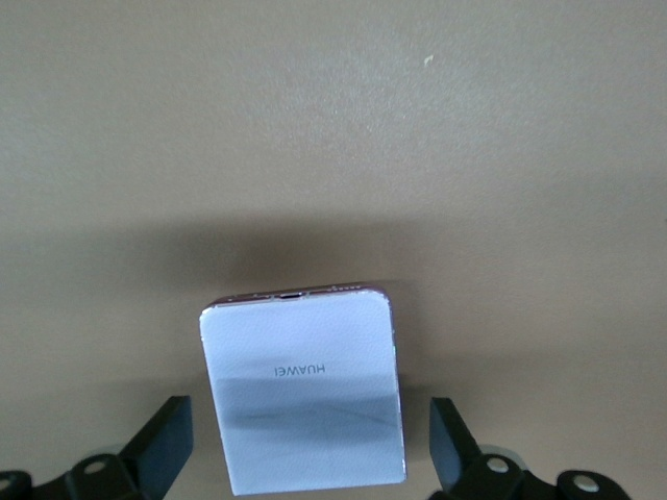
Sideways, where's the phone compared to the fingertips? Reply in plain English.
About 0.2 centimeters left, I think.
Up or down, and how much, to bring the fingers in line with the phone in the wrist camera picture? Reply in plain English.
Estimate: 2.5 centimeters up.
